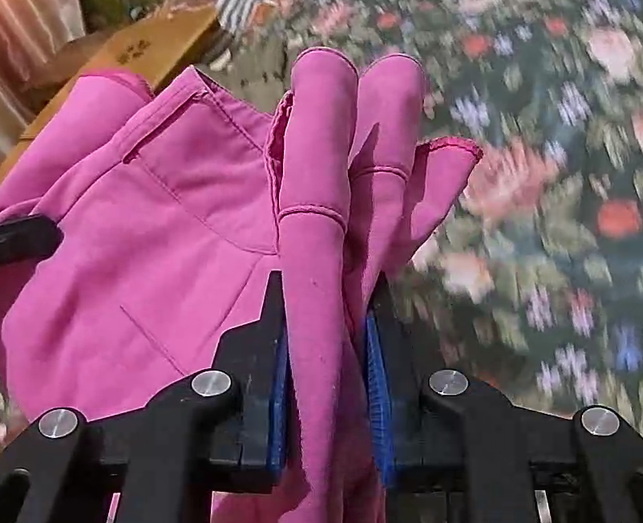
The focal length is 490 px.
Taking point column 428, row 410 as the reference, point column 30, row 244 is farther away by 0.113 meters.
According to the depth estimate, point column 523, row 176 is 0.288 meters from the camera.
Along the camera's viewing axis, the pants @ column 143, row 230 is 0.201 meters out.
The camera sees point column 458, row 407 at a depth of 0.076 meters.
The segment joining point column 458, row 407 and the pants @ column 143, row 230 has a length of 0.162 meters.
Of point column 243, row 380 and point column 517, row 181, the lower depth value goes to point column 243, row 380.
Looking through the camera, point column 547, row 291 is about 0.247 meters away.
